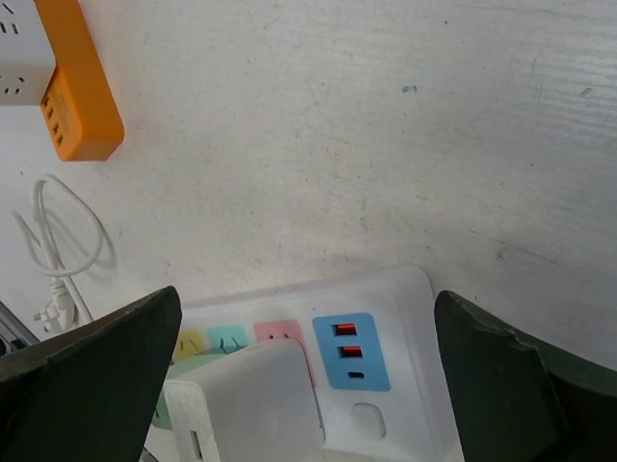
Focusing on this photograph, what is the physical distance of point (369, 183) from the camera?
20.3 cm

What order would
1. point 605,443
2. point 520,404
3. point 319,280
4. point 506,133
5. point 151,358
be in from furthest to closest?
point 319,280
point 506,133
point 151,358
point 520,404
point 605,443

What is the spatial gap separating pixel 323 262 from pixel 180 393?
0.308ft

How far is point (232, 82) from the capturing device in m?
0.25

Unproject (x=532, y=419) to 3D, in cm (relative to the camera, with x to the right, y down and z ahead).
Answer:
(4.2, 3.5, 7.8)

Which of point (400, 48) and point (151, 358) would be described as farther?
point (400, 48)

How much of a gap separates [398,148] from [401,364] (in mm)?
90

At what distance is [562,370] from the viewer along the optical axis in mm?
79

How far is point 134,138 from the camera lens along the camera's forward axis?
1.061ft

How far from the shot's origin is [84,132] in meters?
0.31

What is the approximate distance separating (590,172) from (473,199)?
0.135ft

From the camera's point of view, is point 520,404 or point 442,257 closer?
point 520,404

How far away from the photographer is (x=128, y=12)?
30.1 centimetres

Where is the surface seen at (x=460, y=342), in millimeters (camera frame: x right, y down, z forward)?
(43, 31, 120)

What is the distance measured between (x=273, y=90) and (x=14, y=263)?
48.7 cm

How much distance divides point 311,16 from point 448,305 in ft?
0.49

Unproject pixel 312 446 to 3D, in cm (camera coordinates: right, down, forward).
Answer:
(0.2, 9.9, 19.6)

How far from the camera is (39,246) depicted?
47.3 cm

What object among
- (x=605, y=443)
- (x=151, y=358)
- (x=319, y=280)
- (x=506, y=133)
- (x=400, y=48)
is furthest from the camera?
(x=319, y=280)

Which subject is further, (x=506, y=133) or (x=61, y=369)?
(x=506, y=133)

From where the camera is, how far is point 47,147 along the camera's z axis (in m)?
0.42

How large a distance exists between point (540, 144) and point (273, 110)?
0.13 meters

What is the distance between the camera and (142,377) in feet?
0.40
